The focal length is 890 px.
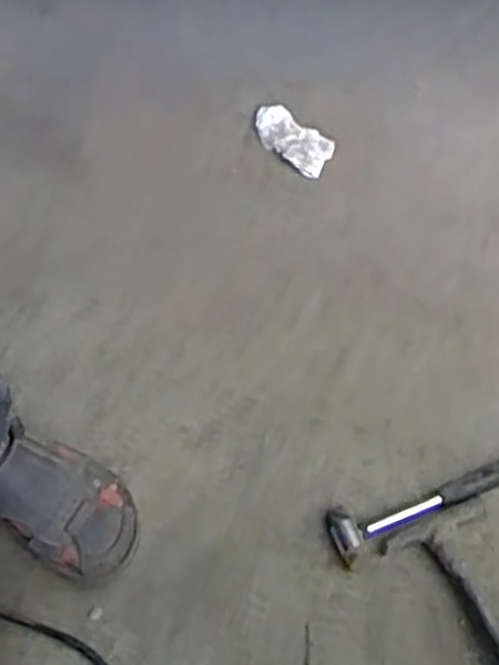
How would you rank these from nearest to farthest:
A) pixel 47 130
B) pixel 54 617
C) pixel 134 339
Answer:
pixel 54 617, pixel 134 339, pixel 47 130

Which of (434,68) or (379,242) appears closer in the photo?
(379,242)

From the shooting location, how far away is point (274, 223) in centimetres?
101.2

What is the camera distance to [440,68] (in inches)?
44.70

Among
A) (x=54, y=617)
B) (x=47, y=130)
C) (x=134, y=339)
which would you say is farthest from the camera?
(x=47, y=130)

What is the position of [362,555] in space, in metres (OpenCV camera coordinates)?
(0.105, 0.208, 0.814)

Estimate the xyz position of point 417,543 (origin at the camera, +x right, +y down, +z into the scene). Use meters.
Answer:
(0.159, 0.200, 0.827)

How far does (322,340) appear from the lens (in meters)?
0.95

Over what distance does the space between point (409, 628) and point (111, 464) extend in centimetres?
32.7

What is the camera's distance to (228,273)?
3.280 feet

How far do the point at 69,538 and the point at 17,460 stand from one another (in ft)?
0.28

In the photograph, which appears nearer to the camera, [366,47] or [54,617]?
[54,617]

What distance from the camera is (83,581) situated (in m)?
0.81

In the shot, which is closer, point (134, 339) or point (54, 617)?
point (54, 617)

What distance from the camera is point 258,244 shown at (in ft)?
3.31

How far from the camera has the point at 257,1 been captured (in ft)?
3.89

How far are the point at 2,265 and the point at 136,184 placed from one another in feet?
0.59

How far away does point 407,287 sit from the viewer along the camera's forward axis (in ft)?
3.24

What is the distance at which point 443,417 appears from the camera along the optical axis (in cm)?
89.3

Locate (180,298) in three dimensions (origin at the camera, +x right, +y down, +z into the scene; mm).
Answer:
(-76, -37, 991)

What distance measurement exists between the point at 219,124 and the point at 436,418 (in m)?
0.45

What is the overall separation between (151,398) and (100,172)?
304mm

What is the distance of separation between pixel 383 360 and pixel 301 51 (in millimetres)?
447
